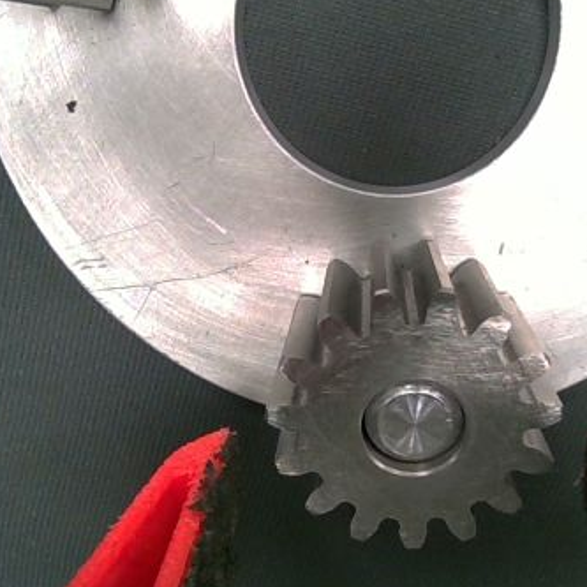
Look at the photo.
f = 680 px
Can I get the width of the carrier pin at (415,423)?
0.014m.
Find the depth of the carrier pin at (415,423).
0.095m.
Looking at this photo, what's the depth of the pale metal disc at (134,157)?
0.114m.
